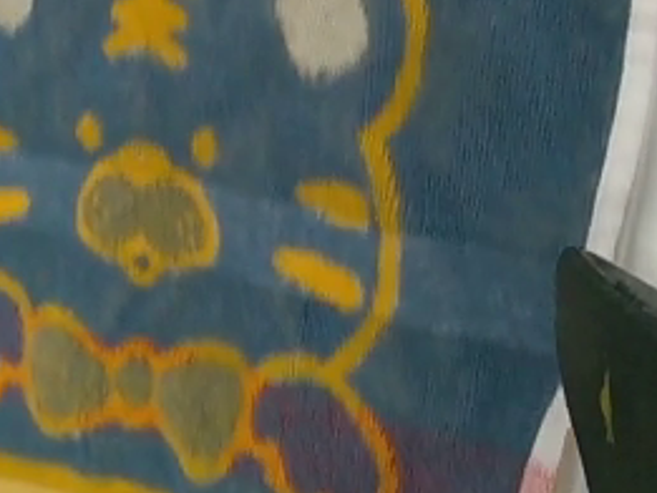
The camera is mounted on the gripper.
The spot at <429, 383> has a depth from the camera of 23.6 centimeters.
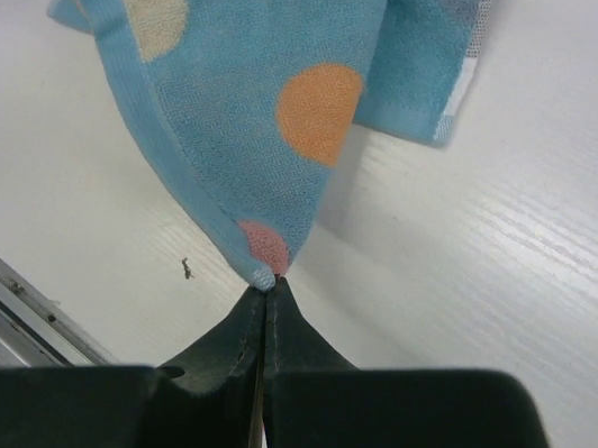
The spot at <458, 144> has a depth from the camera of 21.4 centimeters.
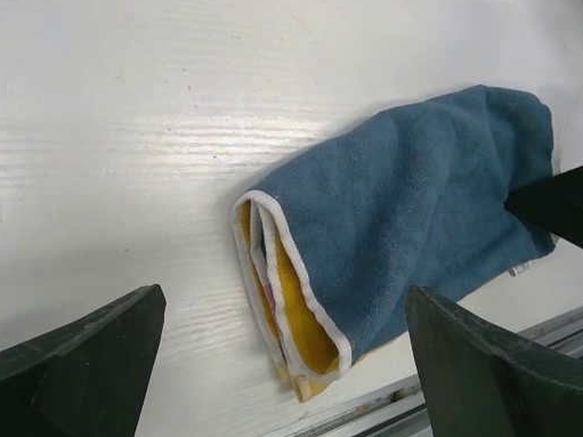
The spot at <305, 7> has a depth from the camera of 25.5 centimeters.
